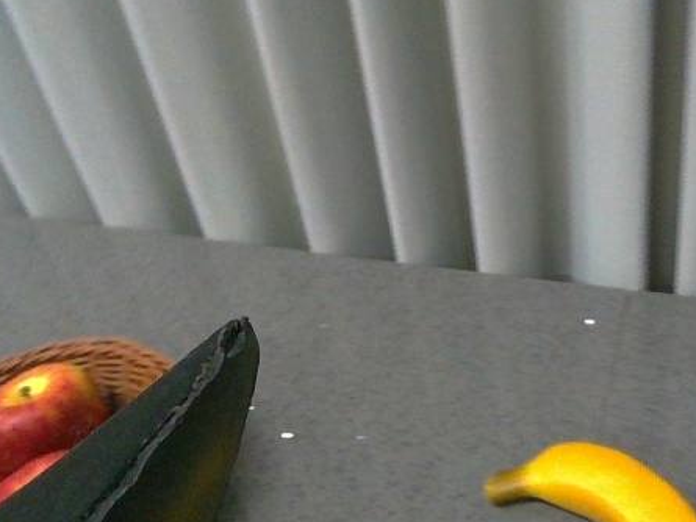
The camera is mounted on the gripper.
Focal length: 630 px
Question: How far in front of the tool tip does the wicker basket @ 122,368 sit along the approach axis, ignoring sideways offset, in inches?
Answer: Roughly 9.4 inches.

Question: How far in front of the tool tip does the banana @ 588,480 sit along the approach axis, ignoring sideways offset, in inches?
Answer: Roughly 5.5 inches.

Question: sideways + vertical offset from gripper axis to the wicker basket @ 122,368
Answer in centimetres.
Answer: Left 23.1 centimetres, down 25.5 centimetres.

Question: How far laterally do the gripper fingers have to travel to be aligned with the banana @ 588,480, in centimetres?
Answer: Right 7.3 centimetres.

